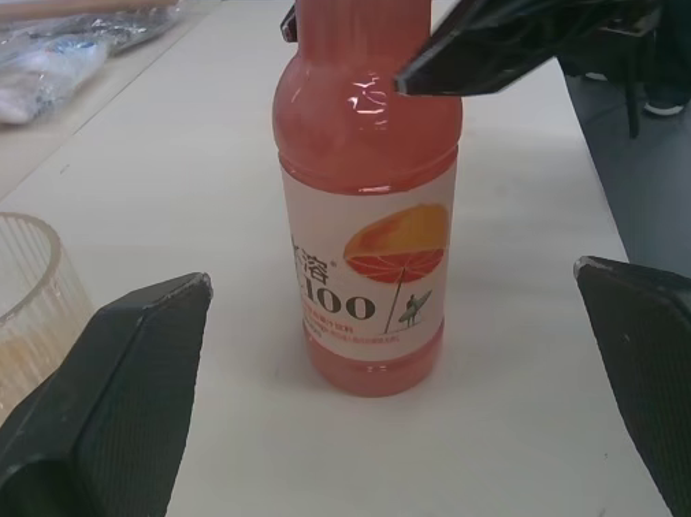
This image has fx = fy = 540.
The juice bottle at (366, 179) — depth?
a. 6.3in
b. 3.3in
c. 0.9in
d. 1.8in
a.
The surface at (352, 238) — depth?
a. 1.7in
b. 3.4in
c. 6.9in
c.
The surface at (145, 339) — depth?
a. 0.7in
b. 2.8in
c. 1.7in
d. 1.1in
b.
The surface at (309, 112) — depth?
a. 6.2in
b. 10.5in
a.
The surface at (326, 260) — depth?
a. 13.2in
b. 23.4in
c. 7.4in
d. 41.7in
c.
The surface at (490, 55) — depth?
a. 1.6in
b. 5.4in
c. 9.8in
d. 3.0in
b.
